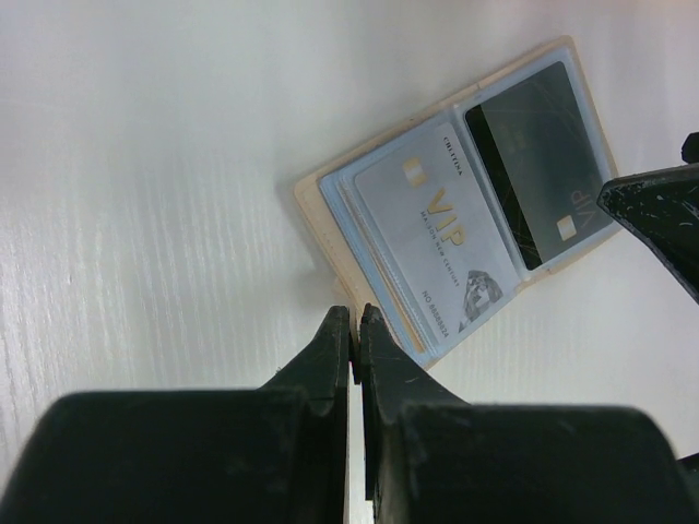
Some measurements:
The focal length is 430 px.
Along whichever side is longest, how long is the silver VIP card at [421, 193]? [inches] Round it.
3
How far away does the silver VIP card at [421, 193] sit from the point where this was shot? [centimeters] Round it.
18
